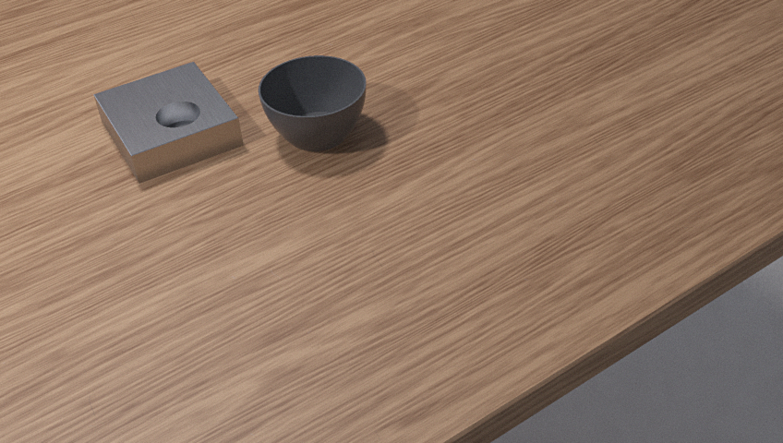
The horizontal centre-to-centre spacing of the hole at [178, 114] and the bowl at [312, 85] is 11.1 cm.
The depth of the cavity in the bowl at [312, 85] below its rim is 4.5 cm.
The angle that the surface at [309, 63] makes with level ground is 84 degrees.
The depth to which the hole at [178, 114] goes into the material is 2.0 cm.
